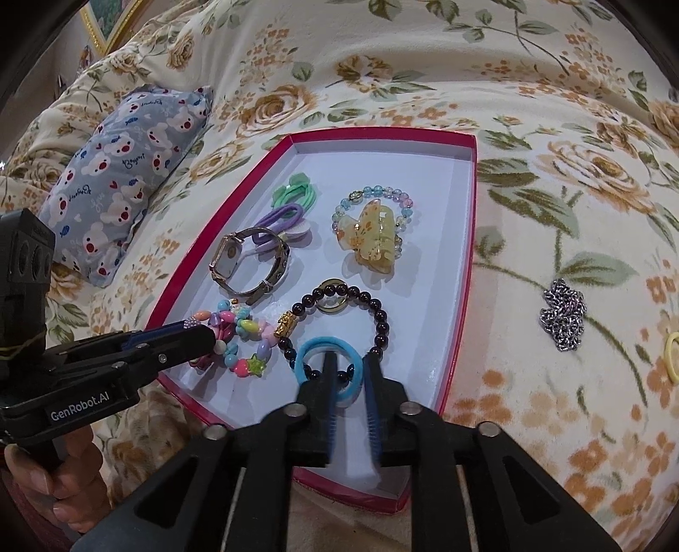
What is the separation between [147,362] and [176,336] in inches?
1.08

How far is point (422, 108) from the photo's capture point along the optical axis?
0.977 feet

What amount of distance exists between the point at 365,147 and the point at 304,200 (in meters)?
0.098

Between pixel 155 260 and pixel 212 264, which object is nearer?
pixel 212 264

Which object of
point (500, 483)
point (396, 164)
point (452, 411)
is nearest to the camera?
point (500, 483)

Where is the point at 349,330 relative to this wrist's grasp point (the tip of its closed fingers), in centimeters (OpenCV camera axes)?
(0.2, -1.3, 2.7)

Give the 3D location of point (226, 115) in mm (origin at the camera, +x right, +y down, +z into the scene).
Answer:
(-272, -406, 457)

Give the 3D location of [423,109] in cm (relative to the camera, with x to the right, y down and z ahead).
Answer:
(11.3, -25.9, 29.5)

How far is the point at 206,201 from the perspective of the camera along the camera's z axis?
1.105 ft

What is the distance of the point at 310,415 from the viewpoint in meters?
0.078

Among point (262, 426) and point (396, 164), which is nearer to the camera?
point (262, 426)

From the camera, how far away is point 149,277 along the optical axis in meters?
0.298

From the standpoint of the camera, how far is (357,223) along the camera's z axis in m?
0.165

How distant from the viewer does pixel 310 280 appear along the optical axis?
0.601 ft

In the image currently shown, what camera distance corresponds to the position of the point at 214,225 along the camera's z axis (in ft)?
0.709

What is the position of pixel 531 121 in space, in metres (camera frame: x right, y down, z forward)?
(0.246, -0.224, 0.221)

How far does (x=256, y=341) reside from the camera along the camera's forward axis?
0.549 feet

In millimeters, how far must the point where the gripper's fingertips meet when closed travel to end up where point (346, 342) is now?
25

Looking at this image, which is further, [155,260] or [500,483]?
[155,260]

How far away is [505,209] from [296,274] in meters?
0.177

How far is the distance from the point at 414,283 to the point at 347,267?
0.048 m

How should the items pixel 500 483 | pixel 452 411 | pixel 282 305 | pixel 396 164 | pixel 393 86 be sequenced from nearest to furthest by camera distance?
pixel 500 483 < pixel 452 411 < pixel 282 305 < pixel 396 164 < pixel 393 86

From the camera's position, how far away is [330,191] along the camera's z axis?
231 millimetres

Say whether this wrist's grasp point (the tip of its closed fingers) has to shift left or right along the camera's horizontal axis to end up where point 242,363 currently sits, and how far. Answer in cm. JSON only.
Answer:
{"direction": "left", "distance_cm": 6.8}

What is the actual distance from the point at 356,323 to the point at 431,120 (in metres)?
0.293

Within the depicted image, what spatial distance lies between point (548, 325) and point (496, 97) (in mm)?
357

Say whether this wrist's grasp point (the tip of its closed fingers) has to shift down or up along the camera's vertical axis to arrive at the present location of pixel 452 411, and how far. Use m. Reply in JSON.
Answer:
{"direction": "down", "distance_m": 0.024}
